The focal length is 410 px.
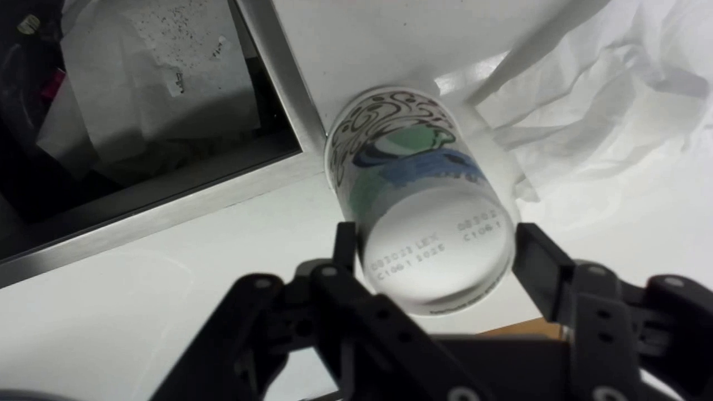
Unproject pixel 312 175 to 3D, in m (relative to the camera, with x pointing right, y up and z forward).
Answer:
(-0.030, 0.017, 0.260)

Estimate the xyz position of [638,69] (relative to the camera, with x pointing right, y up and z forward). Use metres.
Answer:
(0.145, 0.069, 0.212)

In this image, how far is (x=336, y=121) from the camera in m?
0.244

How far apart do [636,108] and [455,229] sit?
14.6cm

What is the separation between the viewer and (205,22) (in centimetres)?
35.9

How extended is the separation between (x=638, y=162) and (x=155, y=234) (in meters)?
0.312

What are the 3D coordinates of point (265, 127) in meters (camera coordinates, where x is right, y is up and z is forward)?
(-0.085, 0.068, 0.369)

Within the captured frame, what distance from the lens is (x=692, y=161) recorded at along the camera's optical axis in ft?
0.884

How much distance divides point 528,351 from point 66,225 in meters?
0.325

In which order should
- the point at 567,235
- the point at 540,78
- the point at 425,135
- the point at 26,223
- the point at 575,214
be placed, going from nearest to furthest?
1. the point at 425,135
2. the point at 540,78
3. the point at 575,214
4. the point at 567,235
5. the point at 26,223

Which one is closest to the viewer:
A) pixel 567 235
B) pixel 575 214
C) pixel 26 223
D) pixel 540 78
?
pixel 540 78

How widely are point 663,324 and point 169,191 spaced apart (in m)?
0.269

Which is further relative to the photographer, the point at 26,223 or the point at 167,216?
the point at 26,223

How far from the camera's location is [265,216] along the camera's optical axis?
0.273 metres

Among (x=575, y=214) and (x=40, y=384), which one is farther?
(x=40, y=384)

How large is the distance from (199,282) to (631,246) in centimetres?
31.3

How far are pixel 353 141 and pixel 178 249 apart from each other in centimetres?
15.4

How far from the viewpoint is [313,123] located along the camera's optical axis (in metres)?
0.245

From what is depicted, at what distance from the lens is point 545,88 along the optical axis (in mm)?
230

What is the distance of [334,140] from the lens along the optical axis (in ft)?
0.772

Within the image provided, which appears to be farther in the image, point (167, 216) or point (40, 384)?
point (40, 384)

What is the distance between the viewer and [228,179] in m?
0.258

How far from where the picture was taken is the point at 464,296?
0.536 ft
